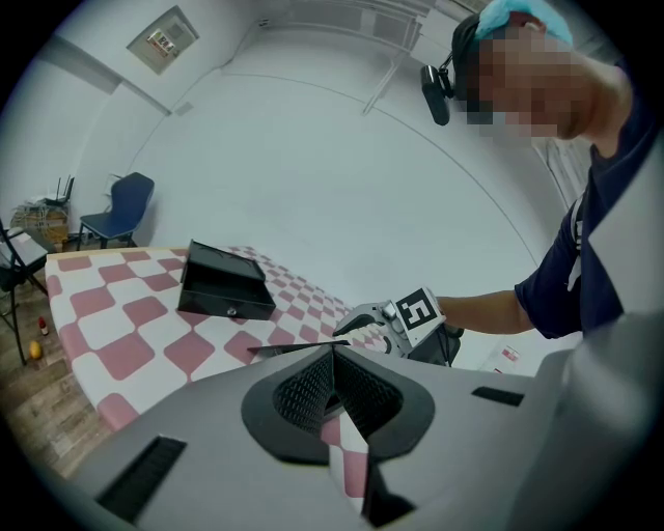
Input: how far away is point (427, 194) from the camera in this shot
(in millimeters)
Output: 921
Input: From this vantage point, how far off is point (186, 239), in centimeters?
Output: 100.0
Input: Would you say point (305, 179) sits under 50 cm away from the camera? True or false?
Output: False.
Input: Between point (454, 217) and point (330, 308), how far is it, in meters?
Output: 1.071
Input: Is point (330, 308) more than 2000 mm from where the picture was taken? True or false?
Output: False.
